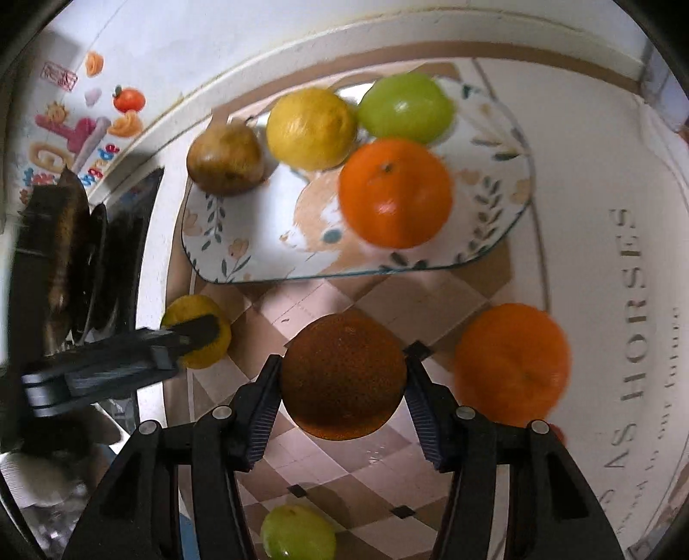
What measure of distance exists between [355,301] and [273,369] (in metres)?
0.084

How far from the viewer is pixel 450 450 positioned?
61 mm

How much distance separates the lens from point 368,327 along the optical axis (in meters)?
0.104

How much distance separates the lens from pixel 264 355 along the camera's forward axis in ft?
0.631

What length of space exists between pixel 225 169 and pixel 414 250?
14.8 centimetres

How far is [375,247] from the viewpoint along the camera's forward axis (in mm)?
158

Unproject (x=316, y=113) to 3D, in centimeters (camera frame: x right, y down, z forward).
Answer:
(-1.6, -10.8, 13.3)

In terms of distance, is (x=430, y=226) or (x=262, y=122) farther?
(x=262, y=122)

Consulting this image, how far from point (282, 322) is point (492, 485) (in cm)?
16.9

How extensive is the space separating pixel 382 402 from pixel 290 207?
156 millimetres

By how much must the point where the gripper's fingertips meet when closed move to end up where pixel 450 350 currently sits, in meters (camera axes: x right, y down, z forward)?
(0.063, -0.001, 0.019)

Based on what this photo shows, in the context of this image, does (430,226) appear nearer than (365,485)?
Yes

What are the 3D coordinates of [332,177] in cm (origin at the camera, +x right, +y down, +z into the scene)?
(-0.8, -8.5, 18.4)

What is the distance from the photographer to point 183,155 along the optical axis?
289 mm

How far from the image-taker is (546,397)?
0.087 m

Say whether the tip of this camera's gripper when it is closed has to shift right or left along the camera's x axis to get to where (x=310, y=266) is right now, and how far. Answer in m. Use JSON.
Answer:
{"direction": "left", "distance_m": 0.022}

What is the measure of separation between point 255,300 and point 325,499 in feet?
0.552

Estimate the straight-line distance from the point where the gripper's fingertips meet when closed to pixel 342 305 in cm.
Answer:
5.4

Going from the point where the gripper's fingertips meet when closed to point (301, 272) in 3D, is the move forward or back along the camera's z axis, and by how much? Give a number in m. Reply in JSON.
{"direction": "forward", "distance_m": 0.030}

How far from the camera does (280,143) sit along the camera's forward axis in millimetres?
146

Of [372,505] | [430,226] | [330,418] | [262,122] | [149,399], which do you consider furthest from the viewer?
[149,399]

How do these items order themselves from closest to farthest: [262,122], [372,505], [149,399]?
[372,505], [262,122], [149,399]

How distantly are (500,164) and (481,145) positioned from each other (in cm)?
2.1

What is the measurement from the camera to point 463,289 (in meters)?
0.150

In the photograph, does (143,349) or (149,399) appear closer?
(143,349)

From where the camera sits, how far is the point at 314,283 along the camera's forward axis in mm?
185

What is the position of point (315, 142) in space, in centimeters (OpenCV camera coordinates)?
(-1.7, -9.1, 14.3)
